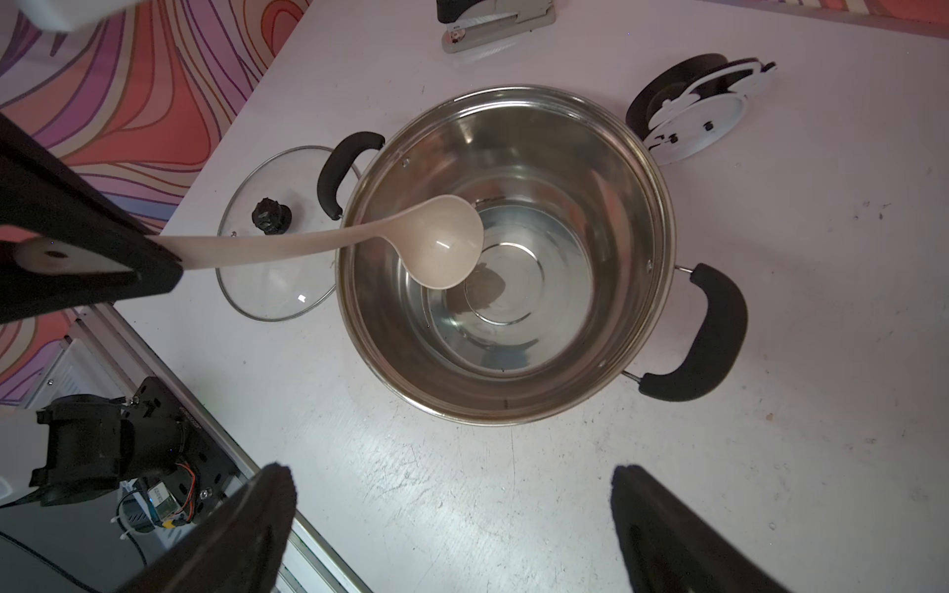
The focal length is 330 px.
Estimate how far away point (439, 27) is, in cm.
49.1
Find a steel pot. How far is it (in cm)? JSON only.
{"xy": [611, 176], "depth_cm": 27.5}
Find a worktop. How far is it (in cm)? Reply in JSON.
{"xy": [796, 308], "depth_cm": 29.3}
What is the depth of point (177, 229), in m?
0.54
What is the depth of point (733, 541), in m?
0.27
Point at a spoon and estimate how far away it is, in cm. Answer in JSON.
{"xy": [446, 242], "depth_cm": 31.5}
